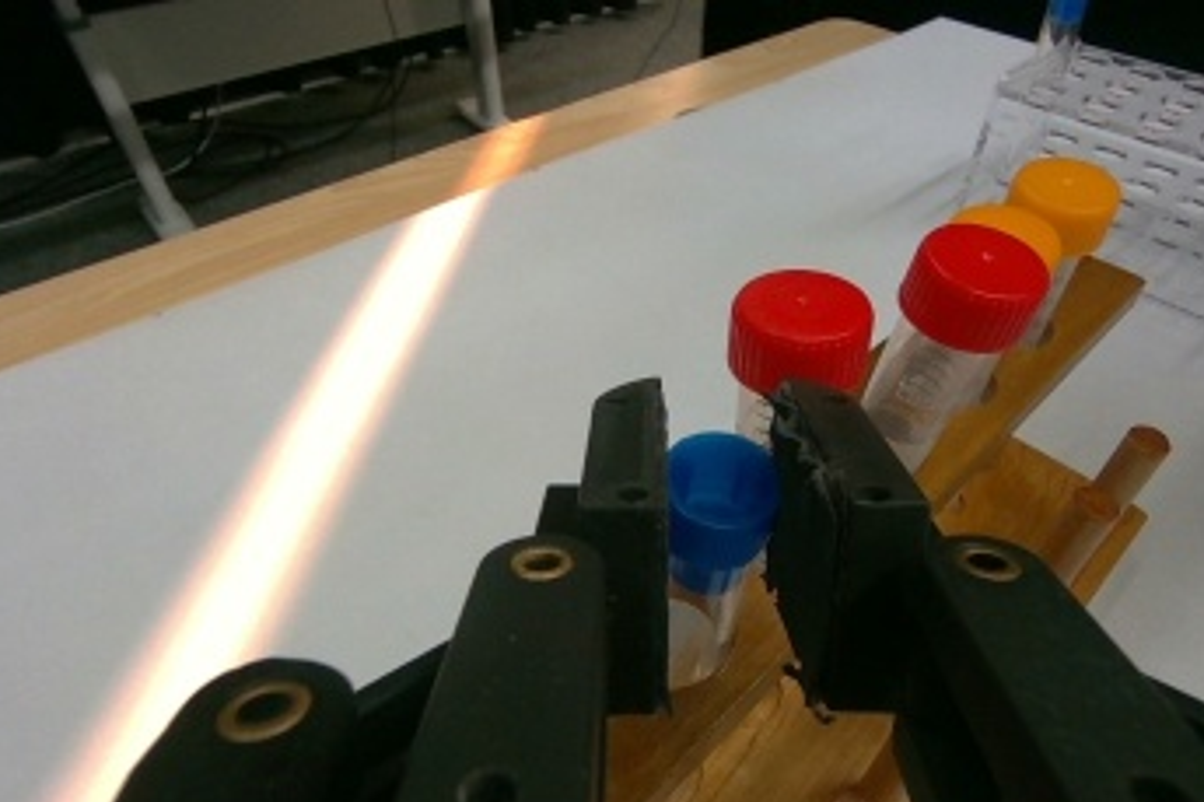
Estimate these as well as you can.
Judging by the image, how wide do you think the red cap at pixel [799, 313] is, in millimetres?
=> 17
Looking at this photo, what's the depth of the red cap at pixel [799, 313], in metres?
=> 0.096
